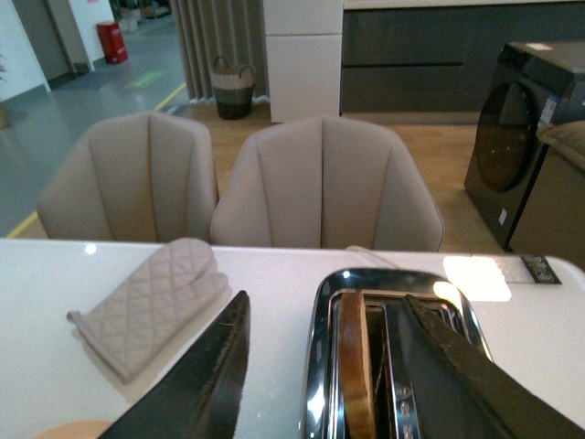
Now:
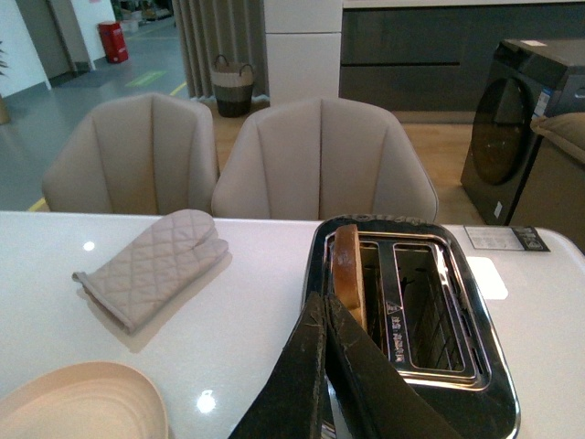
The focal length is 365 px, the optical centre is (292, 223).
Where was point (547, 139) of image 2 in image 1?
[553, 148]
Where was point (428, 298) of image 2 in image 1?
hidden
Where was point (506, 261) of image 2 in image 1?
[515, 295]
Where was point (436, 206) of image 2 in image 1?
[442, 229]
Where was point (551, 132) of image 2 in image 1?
[558, 141]
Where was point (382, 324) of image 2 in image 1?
[390, 410]
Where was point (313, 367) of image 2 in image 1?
on the gripper
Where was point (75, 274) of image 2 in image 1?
[69, 314]
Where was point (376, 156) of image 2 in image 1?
[379, 178]
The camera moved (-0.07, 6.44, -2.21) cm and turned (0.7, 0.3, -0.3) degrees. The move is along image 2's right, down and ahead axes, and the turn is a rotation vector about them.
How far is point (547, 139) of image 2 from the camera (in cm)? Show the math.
In image 1: (553, 148)
Lens distortion: small
Corrected for the turn = (553, 148) rotated by (-0.7, -0.3, 0.3) degrees = (550, 154)
Parallax in y = 154 - 139 = 15 px
Pixels from centre = 154 - 223 = -69 px
Depth = (focal length * move down - pixels from centre * move ahead) / parallax = (365 * 6.44 - (-69) * (-2.21)) / 15 = (2350.6 - 152.49) / 15 = 2198.11 / 15 = 146.5 cm
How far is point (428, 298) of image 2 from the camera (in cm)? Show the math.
In image 1: hidden, so can't triangulate
Depth by eye ~ 37.1 cm
